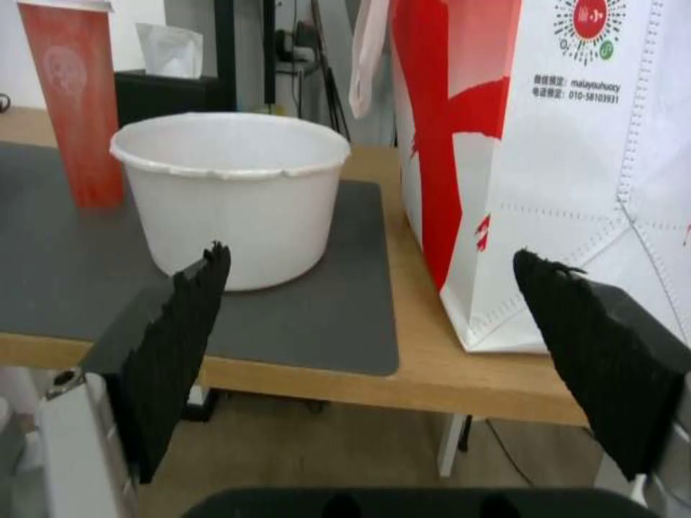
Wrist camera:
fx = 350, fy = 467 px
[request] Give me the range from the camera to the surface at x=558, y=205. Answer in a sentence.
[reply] The z-distance from the camera to the surface at x=558, y=205 is 248mm.
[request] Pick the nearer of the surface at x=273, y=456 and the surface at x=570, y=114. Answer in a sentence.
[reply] In the depth comparison of the surface at x=273, y=456 and the surface at x=570, y=114, the closer one is the surface at x=570, y=114.
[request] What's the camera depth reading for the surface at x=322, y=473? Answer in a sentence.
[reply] From where the picture was taken, the surface at x=322, y=473 is about 1130mm away.
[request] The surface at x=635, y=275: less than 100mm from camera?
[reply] no
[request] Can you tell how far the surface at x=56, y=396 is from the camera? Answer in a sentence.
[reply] The depth of the surface at x=56, y=396 is 69mm.
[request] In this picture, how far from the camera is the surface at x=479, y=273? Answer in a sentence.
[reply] The surface at x=479, y=273 lies at roughly 269mm from the camera.
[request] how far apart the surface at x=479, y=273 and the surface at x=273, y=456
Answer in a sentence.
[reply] Taking depth into account, the surface at x=479, y=273 and the surface at x=273, y=456 are 1062mm apart.
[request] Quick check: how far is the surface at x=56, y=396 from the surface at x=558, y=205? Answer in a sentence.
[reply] From the surface at x=56, y=396 to the surface at x=558, y=205 it is 281mm.
